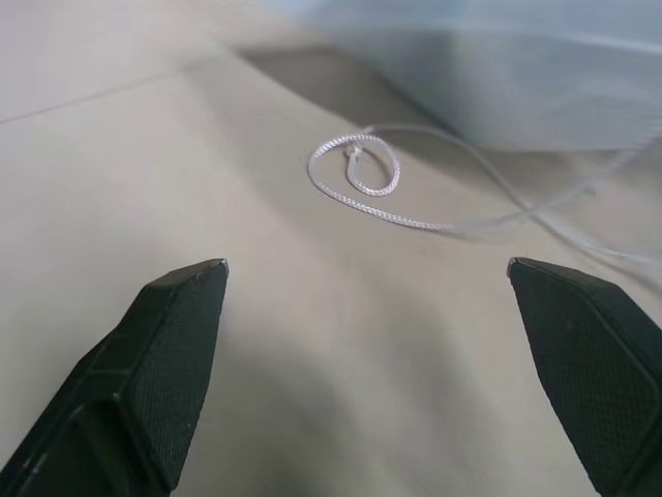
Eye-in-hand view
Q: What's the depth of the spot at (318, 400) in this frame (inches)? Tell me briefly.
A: The spot at (318, 400) is at a depth of 4.6in.
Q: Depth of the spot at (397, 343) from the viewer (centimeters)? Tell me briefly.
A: The spot at (397, 343) appears at a camera distance of 13.1cm.
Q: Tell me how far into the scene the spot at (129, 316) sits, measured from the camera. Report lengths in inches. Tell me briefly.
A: Relative to the camera, the spot at (129, 316) sits at a depth of 2.7in.
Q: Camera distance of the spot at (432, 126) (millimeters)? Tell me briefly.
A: The camera sees the spot at (432, 126) at a depth of 222mm.
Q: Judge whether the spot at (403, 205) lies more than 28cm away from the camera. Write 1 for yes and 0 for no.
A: 0
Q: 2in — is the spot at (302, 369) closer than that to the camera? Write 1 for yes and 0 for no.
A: 0
